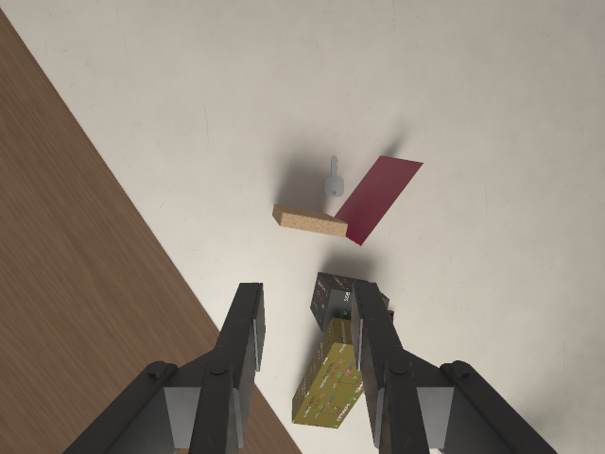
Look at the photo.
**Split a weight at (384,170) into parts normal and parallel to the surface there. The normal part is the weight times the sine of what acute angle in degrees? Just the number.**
12

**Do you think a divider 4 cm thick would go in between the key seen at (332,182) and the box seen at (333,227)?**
No

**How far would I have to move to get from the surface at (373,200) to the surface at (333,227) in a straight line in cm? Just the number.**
7

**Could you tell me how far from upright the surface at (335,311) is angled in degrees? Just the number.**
90

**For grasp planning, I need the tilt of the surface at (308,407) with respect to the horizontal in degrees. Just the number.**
33

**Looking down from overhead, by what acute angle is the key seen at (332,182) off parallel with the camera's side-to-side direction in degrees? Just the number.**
89

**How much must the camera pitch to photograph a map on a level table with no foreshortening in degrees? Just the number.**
11

